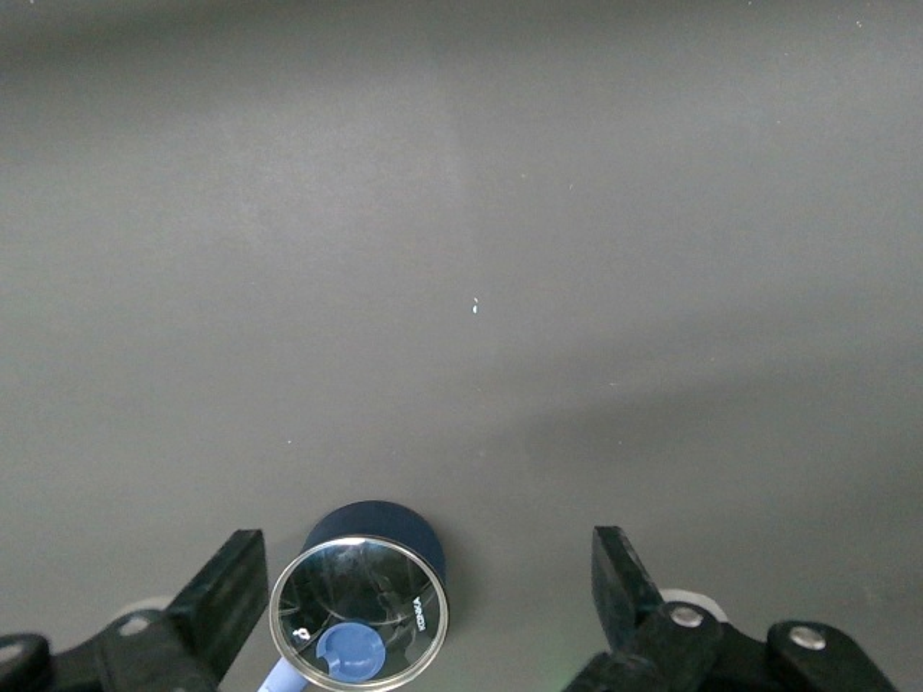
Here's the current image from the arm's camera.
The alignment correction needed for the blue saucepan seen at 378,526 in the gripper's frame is 78 millimetres to the left and 147 millimetres down.
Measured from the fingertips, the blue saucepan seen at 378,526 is 417 millimetres away.
